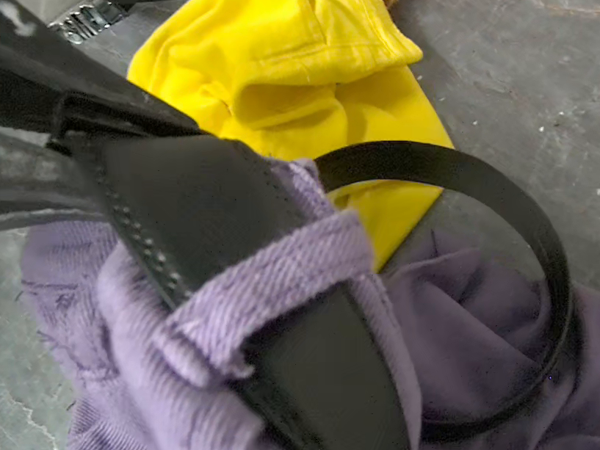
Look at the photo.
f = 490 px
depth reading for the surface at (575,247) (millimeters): 347
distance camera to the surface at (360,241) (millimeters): 101
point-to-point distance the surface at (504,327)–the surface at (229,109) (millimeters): 254
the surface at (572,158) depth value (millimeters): 381
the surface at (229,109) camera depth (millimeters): 400
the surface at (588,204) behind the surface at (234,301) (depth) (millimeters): 274
